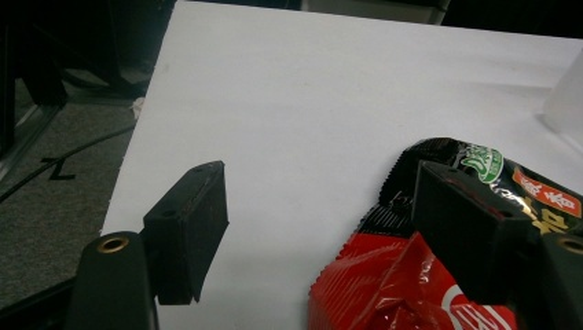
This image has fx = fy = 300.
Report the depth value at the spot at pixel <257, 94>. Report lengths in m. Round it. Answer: Approx. 0.23 m.
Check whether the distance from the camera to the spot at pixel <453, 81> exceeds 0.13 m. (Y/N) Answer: Y.
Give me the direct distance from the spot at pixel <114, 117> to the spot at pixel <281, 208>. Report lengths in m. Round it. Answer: Approx. 1.20 m.
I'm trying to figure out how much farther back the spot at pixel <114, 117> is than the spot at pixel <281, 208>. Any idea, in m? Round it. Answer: Approx. 0.97 m.
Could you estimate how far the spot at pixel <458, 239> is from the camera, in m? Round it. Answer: Approx. 0.08 m.
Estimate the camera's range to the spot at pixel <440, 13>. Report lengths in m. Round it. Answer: Approx. 1.59 m.
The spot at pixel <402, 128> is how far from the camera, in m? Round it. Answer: Approx. 0.22 m.
